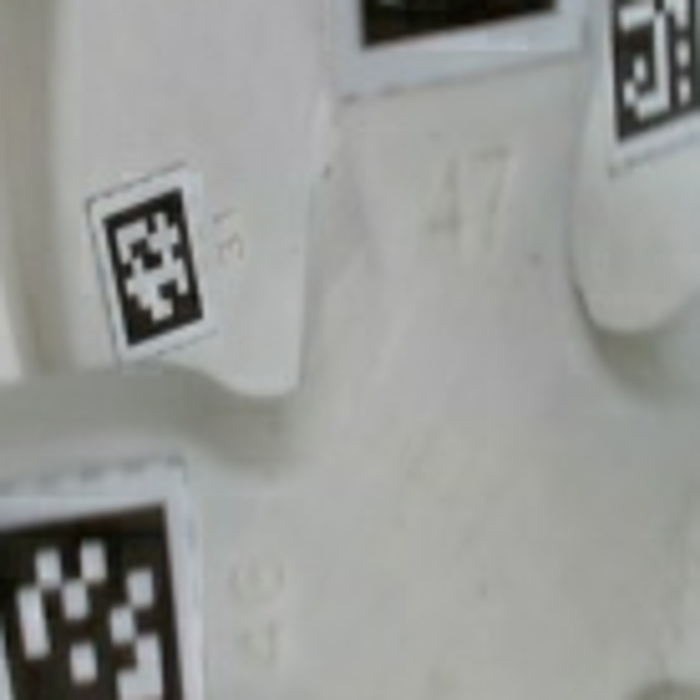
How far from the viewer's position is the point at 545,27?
0.267ft

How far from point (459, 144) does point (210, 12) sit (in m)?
0.116

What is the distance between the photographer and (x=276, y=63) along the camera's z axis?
18.9cm

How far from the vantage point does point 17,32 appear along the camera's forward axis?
0.594 feet

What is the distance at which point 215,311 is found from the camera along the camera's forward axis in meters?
0.201

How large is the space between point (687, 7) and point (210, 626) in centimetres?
14.7

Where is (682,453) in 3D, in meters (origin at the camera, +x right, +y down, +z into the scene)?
(0.038, 0.007, 0.092)

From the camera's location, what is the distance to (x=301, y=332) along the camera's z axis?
0.203 meters

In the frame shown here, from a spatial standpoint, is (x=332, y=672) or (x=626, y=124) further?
(x=626, y=124)

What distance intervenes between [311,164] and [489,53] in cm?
11.5

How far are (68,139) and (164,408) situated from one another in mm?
114

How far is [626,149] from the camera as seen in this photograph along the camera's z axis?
0.196 meters

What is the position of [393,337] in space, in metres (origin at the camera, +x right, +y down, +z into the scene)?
(0.005, -0.001, 0.088)

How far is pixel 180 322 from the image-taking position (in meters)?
0.202

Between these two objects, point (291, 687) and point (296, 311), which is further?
point (296, 311)

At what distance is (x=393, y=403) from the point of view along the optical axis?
0.295 feet

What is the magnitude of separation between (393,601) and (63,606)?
0.128 feet

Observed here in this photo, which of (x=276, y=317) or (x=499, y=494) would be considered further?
(x=276, y=317)

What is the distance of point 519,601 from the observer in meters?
0.095

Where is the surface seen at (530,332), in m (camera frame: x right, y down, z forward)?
(0.020, -0.001, 0.088)
